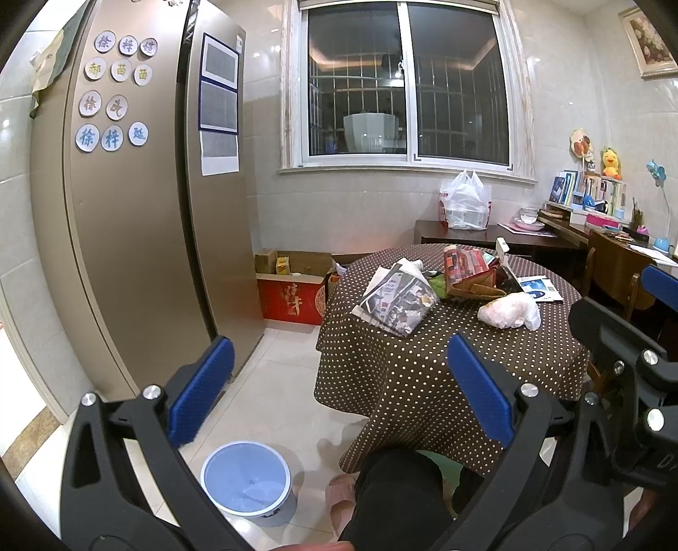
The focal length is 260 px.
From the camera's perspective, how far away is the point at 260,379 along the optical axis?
1110 mm

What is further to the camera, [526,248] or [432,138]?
[432,138]

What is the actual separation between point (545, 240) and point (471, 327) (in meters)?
1.108

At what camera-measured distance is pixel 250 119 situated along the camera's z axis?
4.650ft

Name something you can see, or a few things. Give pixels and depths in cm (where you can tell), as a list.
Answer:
- folded newspaper (395, 298): 38.8 cm
- red box (292, 297): 152.7 cm
- tall gold fridge (140, 212): 57.9 cm
- round table (424, 373): 30.4 cm
- crumpled white plastic bag (508, 311): 31.7 cm
- light blue bin (245, 481)

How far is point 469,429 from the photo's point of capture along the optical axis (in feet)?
0.960

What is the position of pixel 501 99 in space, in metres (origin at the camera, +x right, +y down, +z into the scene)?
(1.017, -1.036, 1.170)

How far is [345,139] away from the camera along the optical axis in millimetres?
1522

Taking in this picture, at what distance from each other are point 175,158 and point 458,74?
1.602m

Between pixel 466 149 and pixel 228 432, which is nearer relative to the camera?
pixel 228 432

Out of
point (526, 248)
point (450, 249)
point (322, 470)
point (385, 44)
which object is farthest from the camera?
point (385, 44)

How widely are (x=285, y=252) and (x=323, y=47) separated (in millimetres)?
1437

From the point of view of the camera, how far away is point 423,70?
1.223 meters

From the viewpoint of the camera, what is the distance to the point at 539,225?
1153 mm

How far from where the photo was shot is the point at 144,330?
0.604m

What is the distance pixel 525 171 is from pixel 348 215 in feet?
3.769

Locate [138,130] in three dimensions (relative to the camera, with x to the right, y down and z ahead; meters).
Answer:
(-0.571, -0.377, 0.502)

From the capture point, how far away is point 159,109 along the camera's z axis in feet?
1.829
